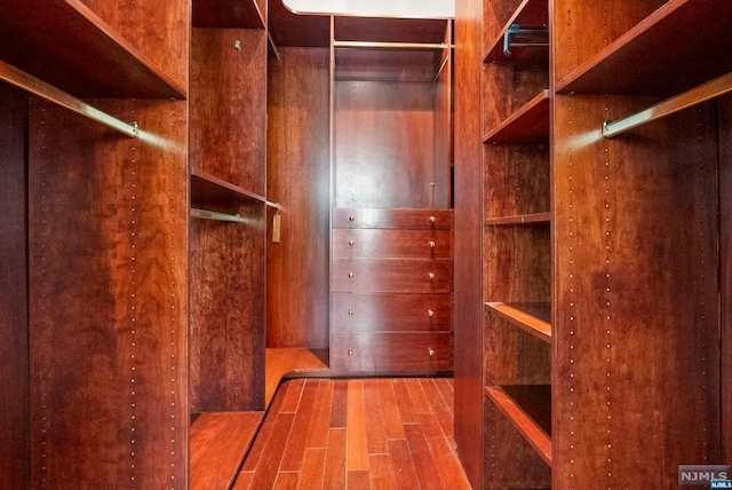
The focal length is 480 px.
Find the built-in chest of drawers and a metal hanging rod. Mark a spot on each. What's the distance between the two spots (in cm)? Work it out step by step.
Built-in chest of drawers: pixel (391, 291), depth ~ 294.5 cm
Metal hanging rod: pixel (391, 45), depth ~ 310.5 cm
Gap across the image ~ 157.3 cm
Depth gap = 310.5 - 294.5 = 16.0 cm
Straight-line distance = sqrt(gap across the image**2 + depth gap**2) = sqrt(157.3**2 + 16.0**2) = 158.1 cm
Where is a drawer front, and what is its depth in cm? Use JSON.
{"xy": [390, 353], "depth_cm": 295.7}
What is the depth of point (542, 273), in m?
1.83
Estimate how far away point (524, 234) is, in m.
1.81
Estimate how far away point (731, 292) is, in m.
1.41
